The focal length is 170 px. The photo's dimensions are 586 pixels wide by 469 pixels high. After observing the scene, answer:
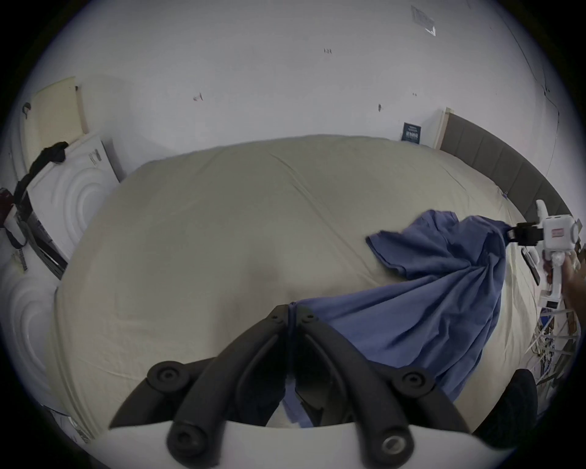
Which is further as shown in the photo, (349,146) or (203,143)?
(203,143)

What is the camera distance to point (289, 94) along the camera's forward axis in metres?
0.661

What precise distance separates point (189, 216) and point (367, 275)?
1.218ft

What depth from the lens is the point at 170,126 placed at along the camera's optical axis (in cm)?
63.2

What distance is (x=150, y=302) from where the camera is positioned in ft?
0.674

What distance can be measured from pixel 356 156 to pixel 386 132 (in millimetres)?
588

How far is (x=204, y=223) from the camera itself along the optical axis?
0.326 meters

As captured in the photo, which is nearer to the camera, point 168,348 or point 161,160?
point 168,348

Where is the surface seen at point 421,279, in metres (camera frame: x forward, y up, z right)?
(0.201, -0.063, 0.185)

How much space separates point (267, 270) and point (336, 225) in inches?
6.01

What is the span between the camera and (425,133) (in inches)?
34.11

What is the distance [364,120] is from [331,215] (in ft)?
2.770

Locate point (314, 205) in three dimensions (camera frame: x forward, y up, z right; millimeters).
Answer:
(358, 63, 45)

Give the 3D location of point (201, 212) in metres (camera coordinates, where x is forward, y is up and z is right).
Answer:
(0.349, 0.052, -0.204)

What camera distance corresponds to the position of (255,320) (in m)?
0.203

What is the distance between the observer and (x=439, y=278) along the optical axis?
0.206 meters

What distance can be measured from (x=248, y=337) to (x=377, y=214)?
34.8cm

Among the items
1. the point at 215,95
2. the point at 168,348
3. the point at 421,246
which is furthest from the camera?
the point at 215,95

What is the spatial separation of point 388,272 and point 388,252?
3.4cm

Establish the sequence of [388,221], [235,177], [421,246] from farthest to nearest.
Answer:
[235,177] > [388,221] > [421,246]

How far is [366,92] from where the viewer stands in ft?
2.223

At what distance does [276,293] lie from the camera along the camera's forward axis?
0.229 meters
